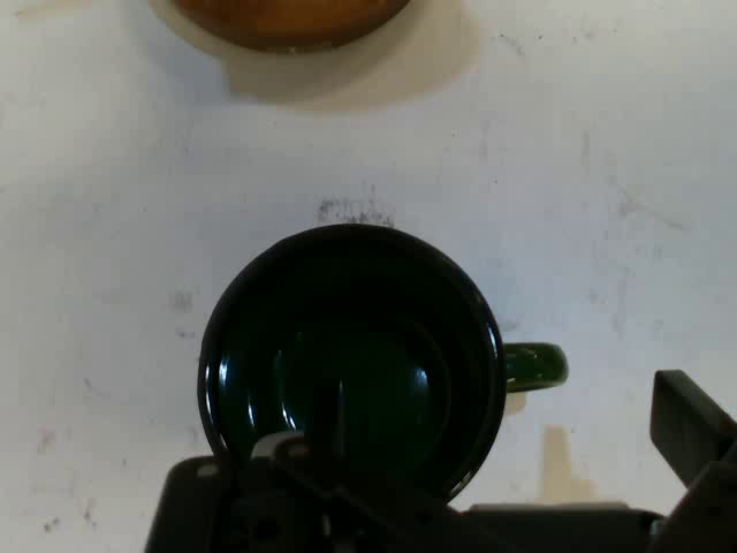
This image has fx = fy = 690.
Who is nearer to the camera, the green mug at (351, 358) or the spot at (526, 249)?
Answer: The green mug at (351, 358).
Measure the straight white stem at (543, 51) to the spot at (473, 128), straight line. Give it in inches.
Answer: Not found.
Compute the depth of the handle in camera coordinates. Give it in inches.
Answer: 9.3 inches.
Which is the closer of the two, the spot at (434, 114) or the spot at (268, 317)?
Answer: The spot at (268, 317).
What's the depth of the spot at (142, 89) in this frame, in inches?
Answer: 12.2 inches.
